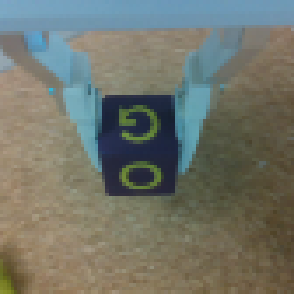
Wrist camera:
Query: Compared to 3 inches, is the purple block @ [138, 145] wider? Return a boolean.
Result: False
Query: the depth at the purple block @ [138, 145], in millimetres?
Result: 169 millimetres.
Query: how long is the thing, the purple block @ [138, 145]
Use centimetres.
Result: 5 centimetres.
